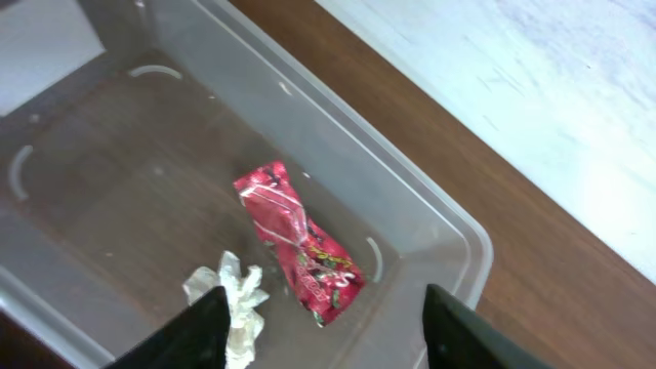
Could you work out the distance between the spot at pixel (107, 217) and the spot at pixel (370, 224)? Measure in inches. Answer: 8.2
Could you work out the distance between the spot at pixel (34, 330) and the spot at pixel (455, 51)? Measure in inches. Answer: 13.8
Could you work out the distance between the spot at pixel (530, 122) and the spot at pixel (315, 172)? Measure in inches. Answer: 8.5
